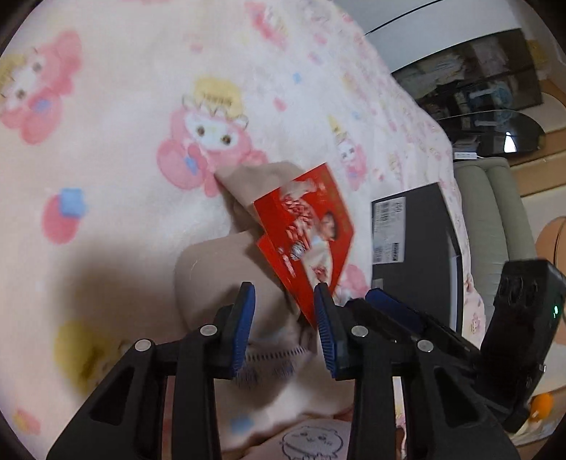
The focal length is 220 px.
Between the surface at (x=198, y=259) and the surface at (x=419, y=321), which is at greater depth?
surface at (x=419, y=321)
Which one is closer to the lens, the surface at (x=121, y=230) or the surface at (x=176, y=113), in this image?
surface at (x=121, y=230)
The surface at (x=276, y=223) — depth? In centimetres, please. Leave out the unit.
13.9
I need the actual distance from the surface at (x=245, y=55) to the surface at (x=198, y=259), not the on-screen one. In centimetres, please. Leave out the unit.
19.4
What depth does the camera see the surface at (x=245, y=55) at? In centimetres, please. Leave out the unit.
16.6
